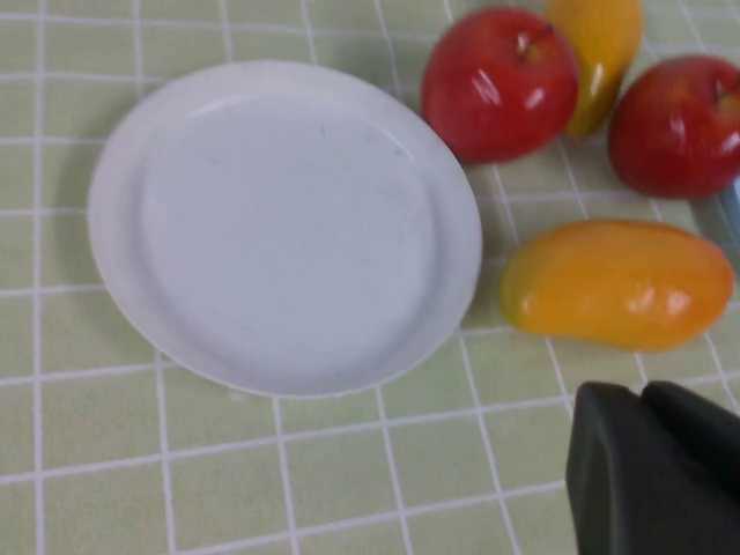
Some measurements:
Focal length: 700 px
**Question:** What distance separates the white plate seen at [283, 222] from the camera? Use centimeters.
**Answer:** Looks like 34.5 centimeters.

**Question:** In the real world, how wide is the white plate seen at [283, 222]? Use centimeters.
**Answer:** Probably around 18.5 centimeters.

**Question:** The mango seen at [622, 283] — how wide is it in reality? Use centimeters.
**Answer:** roughly 6.0 centimeters

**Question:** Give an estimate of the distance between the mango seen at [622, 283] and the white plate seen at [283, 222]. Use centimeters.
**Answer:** I get 16.1 centimeters.

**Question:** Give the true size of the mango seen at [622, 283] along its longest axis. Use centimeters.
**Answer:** 10.2 centimeters, roughly.

